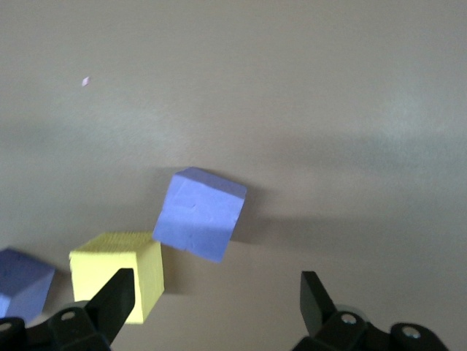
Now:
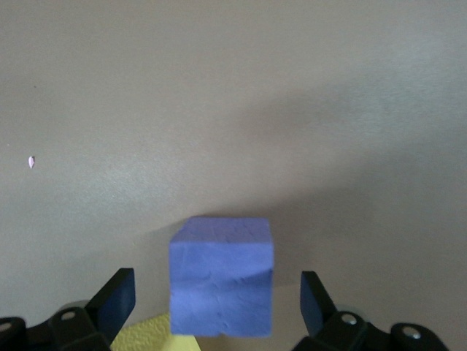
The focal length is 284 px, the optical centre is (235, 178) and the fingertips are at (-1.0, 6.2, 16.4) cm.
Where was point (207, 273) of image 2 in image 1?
[192, 204]
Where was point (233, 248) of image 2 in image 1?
[217, 193]
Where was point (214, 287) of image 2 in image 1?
[194, 216]
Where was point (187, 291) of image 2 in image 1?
[174, 212]
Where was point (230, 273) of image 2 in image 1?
[208, 210]
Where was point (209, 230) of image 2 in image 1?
[203, 178]
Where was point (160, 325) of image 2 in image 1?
[141, 235]
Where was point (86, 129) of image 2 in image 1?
[136, 72]
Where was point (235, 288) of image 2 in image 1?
[207, 221]
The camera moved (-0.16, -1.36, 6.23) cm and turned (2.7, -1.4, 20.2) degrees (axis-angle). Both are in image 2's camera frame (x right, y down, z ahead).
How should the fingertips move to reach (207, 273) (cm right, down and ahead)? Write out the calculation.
Same point in image 1: (192, 204)
Lens distortion: small
Corrected for the turn = (192, 204) rotated by (-2.7, 1.4, -20.2) degrees = (213, 229)
Parallax in y = 229 - 273 = -44 px
Pixels from centre = 229 - 178 = 51 px
Depth = (focal length * move down - pixels from centre * move ahead) / parallax = (284 * (-1.36) - 51 * 6.23) / (-44) = (-386.24 - 317.73) / (-44) = -703.97 / (-44) = 16.0 cm
Right of the camera = (x - centre x) * depth / focal length = (207 - 235) * 16.0 / 284 = -1.6 cm
Down from the camera = (y - centre y) * depth / focal length = (273 - 178) * 16.0 / 284 = 5.4 cm
From the fingertips = (right, down, depth) - fingertips = (-1.6, 5.4, 16.0) - (-1.0, 6.2, 16.4) = (-0.6, -0.8, -0.4) cm
Between the fingers? yes
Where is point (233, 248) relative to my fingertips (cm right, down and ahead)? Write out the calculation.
Same point in image 1: (217, 193)
Lens distortion: small
Corrected for the turn = (217, 193) rotated by (-2.7, 1.4, -20.2) degrees = (232, 210)
Parallax in y = 210 - 248 = -38 px
Pixels from centre = 210 - 178 = 32 px
Depth = (focal length * move down - pixels from centre * move ahead) / parallax = (284 * (-1.36) - 32 * 6.23) / (-38) = (-386.24 - 199.36) / (-38) = -585.6 / (-38) = 15.4 cm
Right of the camera = (x - centre x) * depth / focal length = (233 - 235) * 15.4 / 284 = -0.1 cm
Down from the camera = (y - centre y) * depth / focal length = (248 - 178) * 15.4 / 284 = 3.8 cm
From the fingertips = (right, down, depth) - fingertips = (-0.1, 3.8, 15.4) - (-1.0, 6.2, 16.4) = (0.9, -2.4, -1.0) cm
Between the fingers? no
